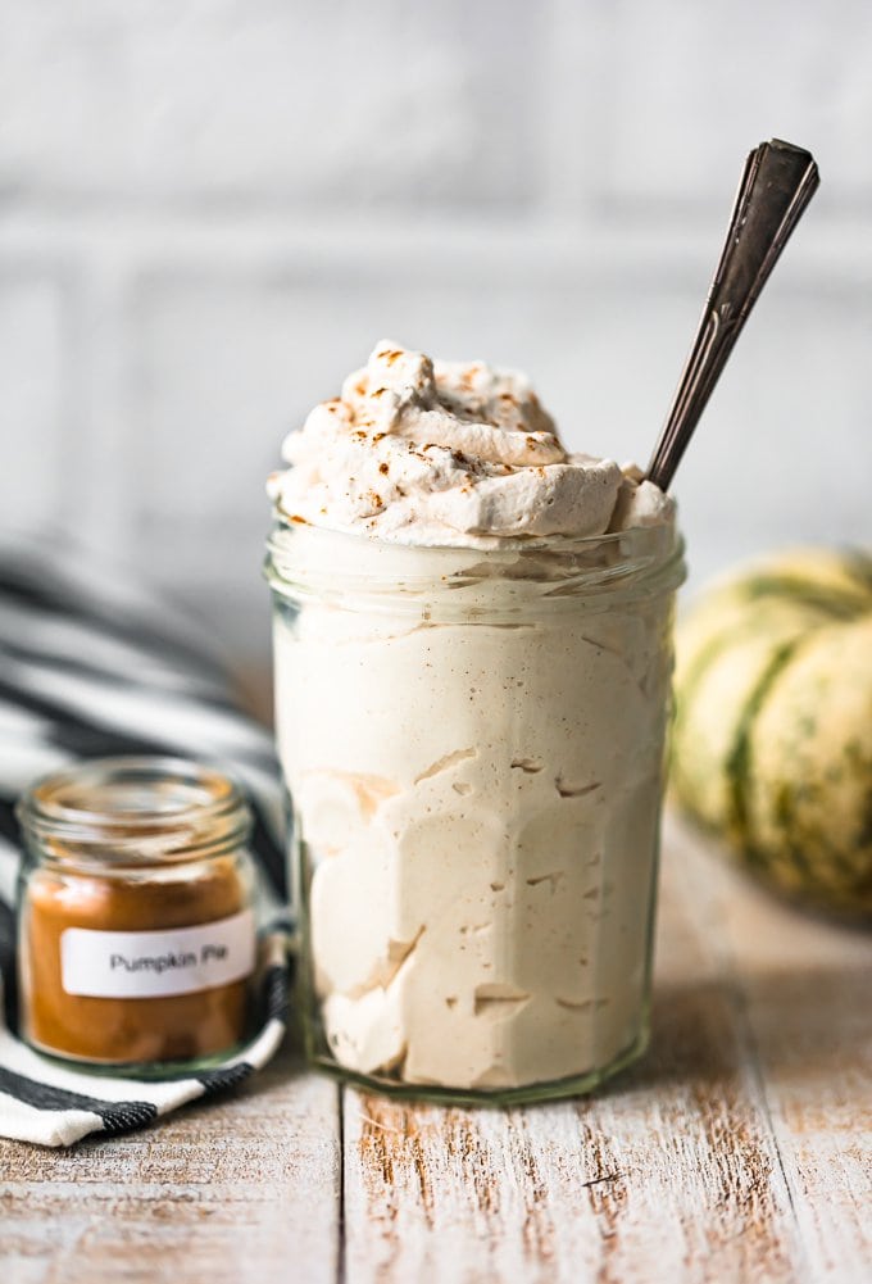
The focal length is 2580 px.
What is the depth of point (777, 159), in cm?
50.9
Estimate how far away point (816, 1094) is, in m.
0.547
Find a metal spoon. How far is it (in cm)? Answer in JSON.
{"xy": [736, 282], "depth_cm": 51.6}
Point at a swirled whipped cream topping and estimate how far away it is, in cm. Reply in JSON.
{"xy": [450, 461], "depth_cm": 49.7}
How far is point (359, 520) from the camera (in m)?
0.504
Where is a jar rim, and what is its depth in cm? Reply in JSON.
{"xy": [472, 566], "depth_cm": 50.3}
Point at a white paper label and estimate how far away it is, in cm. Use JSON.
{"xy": [158, 958], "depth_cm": 53.3}
